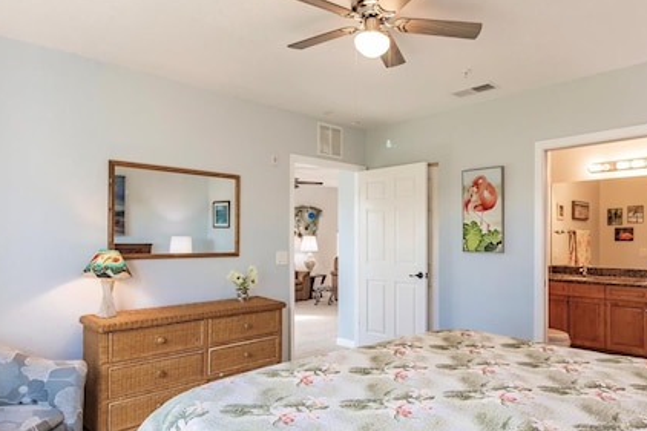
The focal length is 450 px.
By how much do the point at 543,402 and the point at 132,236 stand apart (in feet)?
10.1

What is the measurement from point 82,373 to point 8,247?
3.20 ft

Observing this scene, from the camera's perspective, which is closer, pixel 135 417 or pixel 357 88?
pixel 135 417

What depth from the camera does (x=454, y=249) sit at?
4.24m

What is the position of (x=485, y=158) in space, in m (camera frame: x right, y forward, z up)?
(1.49, 4.02, 0.51)

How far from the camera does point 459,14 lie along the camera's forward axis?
2.51m

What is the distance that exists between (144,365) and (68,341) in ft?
1.95

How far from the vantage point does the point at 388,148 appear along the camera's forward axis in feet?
16.2

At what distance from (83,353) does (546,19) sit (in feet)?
11.9

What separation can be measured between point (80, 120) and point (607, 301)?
496cm

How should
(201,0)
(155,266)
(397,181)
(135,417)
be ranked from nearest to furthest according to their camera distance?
1. (201,0)
2. (135,417)
3. (155,266)
4. (397,181)

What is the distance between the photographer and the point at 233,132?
4140 mm

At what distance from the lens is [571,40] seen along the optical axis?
273cm

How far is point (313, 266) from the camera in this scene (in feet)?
32.3

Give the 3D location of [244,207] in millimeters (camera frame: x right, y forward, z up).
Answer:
(-680, 4170, 57)

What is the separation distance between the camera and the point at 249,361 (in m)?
3.56

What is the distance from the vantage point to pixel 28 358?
2758 millimetres

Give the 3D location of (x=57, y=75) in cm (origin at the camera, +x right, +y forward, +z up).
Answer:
(-172, 328, 91)

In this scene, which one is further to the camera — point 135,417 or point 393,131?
point 393,131

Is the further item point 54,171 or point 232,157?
point 232,157

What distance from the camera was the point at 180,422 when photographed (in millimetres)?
1485

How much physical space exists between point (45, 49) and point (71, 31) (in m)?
0.39

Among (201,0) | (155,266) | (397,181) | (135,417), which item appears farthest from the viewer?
(397,181)
